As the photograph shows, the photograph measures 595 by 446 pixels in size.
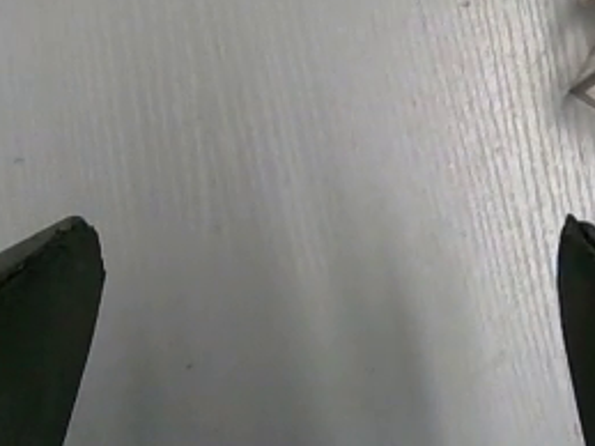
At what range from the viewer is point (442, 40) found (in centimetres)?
29.3

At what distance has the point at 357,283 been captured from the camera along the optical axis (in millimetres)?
297

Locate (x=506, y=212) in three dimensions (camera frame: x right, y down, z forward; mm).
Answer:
(69, -4, 291)

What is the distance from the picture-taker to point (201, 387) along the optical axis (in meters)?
0.304

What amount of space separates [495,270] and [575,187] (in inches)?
1.48

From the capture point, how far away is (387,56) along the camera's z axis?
296 mm

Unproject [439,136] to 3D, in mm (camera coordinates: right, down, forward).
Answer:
(47, -29, 294)

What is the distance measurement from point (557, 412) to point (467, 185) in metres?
0.078

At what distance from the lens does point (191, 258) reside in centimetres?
30.4

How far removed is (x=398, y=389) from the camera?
29.6cm

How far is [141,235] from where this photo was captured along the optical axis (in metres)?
0.306

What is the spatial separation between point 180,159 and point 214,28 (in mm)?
46

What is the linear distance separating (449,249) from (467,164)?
2.8 centimetres

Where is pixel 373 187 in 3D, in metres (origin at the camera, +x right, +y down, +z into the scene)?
(0.025, -0.012, 0.296)

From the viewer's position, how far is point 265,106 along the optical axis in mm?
301

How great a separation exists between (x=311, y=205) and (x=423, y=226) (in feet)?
0.123

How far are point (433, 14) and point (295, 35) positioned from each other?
0.153 ft

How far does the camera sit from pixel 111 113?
30.7 cm
